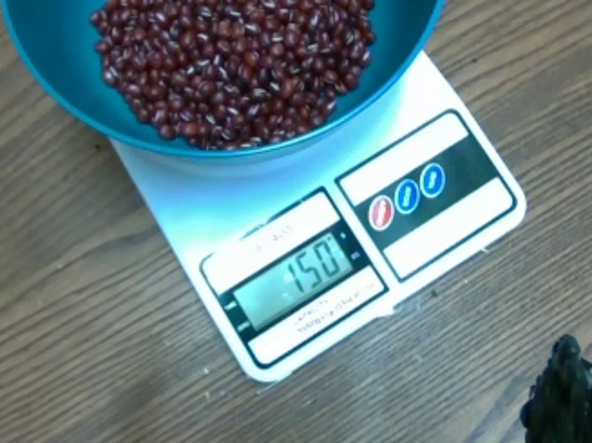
Relative to the scale at pixel (312, 234), where is the display at pixel (301, 277) along the camera's left/right, up/down and forward/back axes?
Answer:
Left 0.005 metres, down 0.019 metres, back 0.003 metres.
Can you tell me if the display is too wide for a gripper that opens to 0.01 metres?
Answer:
Yes.
